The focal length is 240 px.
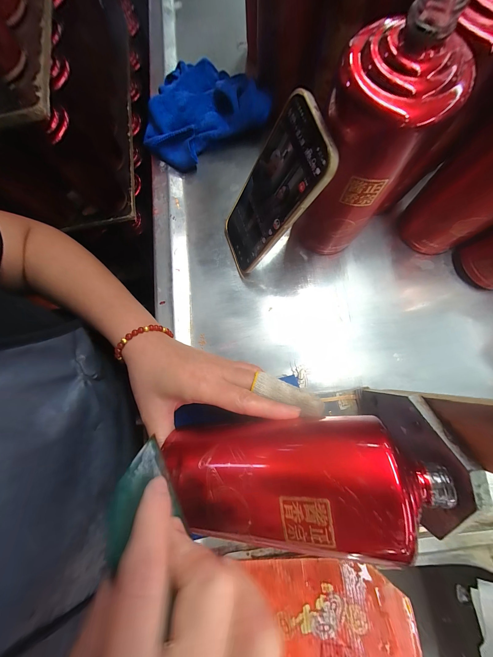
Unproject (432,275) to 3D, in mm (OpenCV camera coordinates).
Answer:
(229, -66, 292)

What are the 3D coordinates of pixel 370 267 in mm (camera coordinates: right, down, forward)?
(157, -78, 300)

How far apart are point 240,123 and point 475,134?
248 mm

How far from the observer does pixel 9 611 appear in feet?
0.474

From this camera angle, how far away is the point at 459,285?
0.947 feet

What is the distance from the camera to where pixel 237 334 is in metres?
0.290

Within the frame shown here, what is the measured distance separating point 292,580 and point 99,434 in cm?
23.2

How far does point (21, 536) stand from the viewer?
0.155 metres

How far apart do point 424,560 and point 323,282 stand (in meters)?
0.308

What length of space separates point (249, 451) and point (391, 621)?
227 millimetres

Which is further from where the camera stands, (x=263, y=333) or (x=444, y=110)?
(x=263, y=333)

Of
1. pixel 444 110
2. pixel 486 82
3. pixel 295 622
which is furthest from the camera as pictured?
pixel 295 622

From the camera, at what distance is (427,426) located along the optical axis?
0.168 metres

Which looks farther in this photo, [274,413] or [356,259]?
[356,259]

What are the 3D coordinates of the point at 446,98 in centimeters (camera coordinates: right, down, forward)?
(11.6, -13.4, 13.8)

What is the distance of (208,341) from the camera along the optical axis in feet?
0.949

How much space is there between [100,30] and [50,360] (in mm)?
707

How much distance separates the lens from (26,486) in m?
0.161

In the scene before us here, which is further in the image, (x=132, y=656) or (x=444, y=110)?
(x=444, y=110)

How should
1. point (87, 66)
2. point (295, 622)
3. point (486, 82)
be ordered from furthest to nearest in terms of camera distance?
1. point (87, 66)
2. point (295, 622)
3. point (486, 82)

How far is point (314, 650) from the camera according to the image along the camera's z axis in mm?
219

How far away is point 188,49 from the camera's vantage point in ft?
1.433

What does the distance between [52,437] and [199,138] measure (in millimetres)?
370
